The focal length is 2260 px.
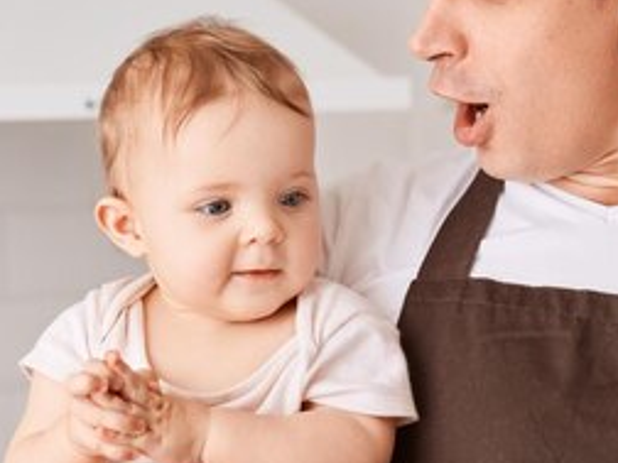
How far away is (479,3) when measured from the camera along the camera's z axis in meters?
2.04

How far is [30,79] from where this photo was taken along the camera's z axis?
9.19ft

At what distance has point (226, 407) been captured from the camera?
2.01 m

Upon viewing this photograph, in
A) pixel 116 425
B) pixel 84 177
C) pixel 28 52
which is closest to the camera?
pixel 116 425

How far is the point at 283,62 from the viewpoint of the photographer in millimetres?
2068

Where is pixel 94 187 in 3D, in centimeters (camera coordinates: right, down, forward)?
(-32, -7, 342)

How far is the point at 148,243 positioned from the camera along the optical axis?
6.72 feet

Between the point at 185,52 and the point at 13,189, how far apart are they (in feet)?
4.53

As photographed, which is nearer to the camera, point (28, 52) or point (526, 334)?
point (526, 334)

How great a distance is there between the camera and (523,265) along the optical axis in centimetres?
214

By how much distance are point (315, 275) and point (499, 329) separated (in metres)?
0.19

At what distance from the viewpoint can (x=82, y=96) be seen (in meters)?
2.81

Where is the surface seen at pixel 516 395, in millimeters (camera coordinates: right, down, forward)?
(189, 150, 2065)

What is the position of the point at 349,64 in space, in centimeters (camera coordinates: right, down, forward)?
(5, -22, 299)

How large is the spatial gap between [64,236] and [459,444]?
1449 millimetres

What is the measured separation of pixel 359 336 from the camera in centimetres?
206

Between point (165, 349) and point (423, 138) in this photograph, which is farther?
point (423, 138)

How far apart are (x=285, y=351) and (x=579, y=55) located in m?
0.38

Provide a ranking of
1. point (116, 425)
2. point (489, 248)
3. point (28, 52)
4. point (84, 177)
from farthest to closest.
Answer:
point (84, 177)
point (28, 52)
point (489, 248)
point (116, 425)

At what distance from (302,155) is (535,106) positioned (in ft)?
0.71

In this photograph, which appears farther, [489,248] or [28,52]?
[28,52]

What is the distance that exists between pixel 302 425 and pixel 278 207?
0.20 metres

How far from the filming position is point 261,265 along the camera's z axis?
202 centimetres
